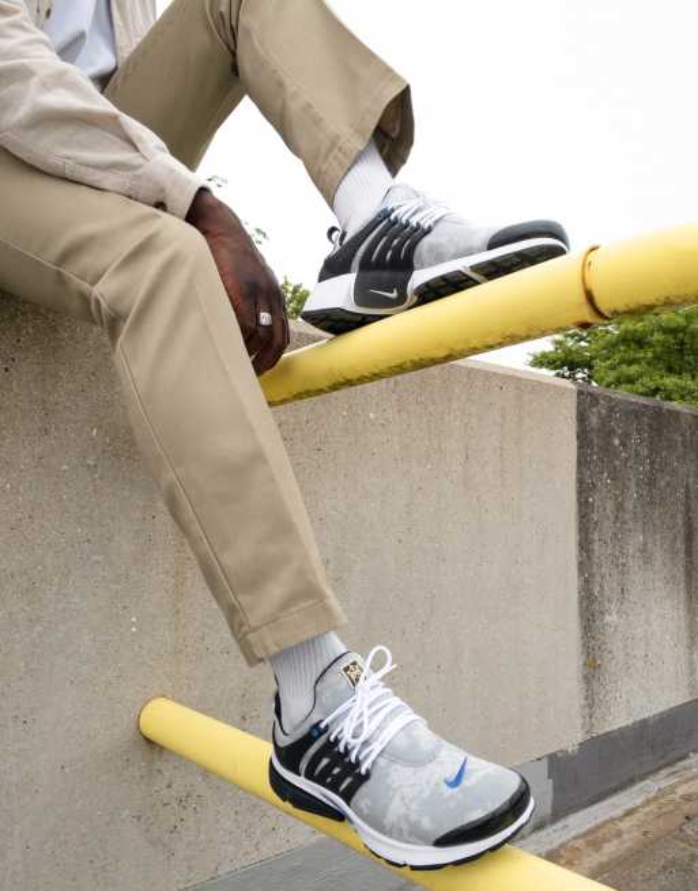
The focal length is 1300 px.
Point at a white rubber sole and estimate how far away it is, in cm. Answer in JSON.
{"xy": [423, 283], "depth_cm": 141.7}
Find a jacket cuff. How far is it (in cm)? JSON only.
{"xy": [168, 185], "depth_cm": 141.4}
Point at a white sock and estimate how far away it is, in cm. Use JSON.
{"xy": [302, 674], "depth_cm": 129.2}
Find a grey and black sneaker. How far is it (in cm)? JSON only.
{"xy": [418, 259], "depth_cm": 144.3}
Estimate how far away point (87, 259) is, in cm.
138.0
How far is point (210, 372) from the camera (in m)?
1.31
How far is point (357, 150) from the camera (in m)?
1.52
